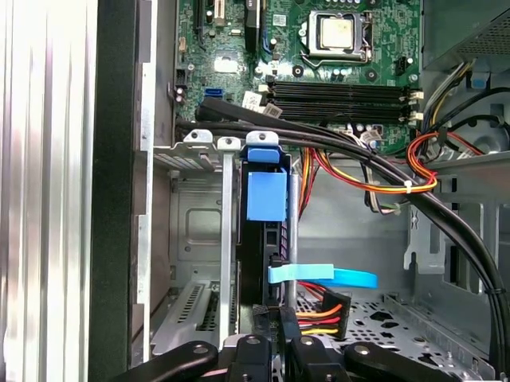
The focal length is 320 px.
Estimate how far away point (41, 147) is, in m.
0.319
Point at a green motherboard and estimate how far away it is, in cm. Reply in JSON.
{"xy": [215, 61], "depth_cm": 30.9}
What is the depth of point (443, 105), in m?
0.323
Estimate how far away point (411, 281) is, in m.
0.330
